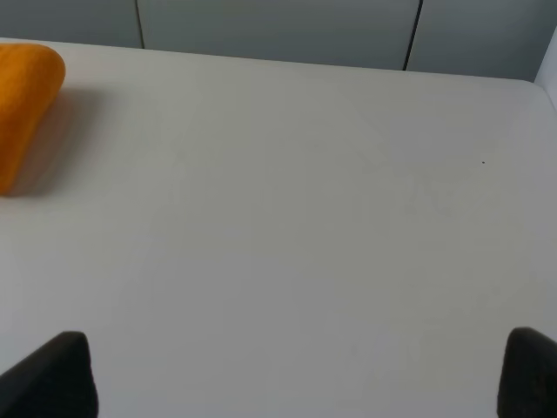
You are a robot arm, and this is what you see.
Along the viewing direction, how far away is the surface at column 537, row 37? 705 millimetres
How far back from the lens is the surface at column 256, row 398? 364 millimetres
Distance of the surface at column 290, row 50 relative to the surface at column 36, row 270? 470 millimetres
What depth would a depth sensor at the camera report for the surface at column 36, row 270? 417 millimetres
